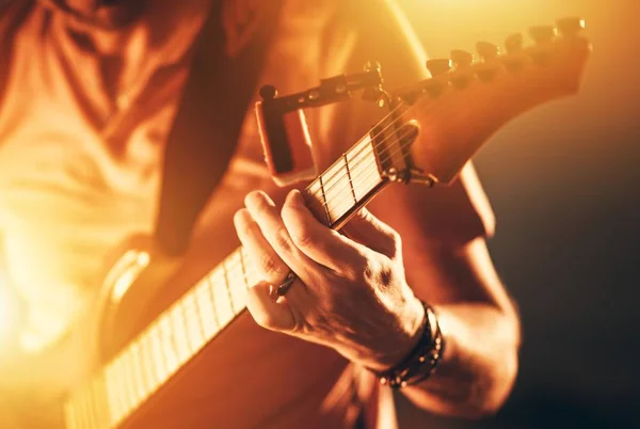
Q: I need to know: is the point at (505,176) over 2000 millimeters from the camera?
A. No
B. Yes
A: A.
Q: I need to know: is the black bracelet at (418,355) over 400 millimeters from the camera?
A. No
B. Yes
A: B.
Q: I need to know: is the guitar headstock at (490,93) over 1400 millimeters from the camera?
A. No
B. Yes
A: A.
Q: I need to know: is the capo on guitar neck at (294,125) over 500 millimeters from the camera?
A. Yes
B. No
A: A.
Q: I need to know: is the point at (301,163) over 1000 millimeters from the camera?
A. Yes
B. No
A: B.
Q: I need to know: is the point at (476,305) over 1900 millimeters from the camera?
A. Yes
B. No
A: B.
